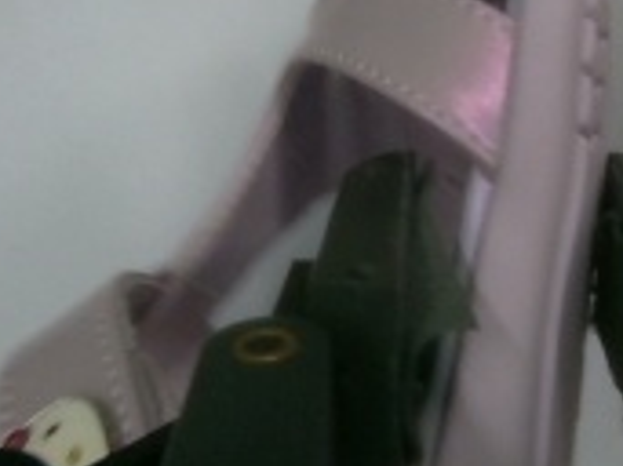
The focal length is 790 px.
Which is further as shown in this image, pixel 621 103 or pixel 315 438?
pixel 621 103

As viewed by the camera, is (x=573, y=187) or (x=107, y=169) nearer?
(x=573, y=187)

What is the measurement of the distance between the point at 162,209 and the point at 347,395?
9.7 cm

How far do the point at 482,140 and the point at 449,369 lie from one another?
0.085 feet

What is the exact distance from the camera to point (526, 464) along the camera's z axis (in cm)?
7.1

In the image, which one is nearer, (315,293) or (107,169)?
(315,293)

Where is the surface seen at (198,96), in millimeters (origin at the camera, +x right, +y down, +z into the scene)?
(-23, -29, 170)

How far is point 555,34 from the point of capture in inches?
3.41

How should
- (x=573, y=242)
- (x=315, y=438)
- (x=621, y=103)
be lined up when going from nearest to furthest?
1. (x=315, y=438)
2. (x=573, y=242)
3. (x=621, y=103)

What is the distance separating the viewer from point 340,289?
2.89 inches

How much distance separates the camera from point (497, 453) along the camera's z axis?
7.1 cm

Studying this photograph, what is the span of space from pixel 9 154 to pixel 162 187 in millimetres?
32

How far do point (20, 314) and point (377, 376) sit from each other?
0.103m

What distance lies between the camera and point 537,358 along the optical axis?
0.076m

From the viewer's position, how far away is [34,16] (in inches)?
7.09

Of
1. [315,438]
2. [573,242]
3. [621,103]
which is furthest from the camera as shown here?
[621,103]

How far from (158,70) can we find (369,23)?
85mm

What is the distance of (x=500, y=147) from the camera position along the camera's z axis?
8.4cm

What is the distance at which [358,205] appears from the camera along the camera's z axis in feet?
0.288

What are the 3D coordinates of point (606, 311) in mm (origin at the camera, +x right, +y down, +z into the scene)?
(35, 9, 90)

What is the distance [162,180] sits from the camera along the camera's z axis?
0.164 m

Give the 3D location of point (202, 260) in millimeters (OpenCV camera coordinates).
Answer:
(-19, 5, 149)
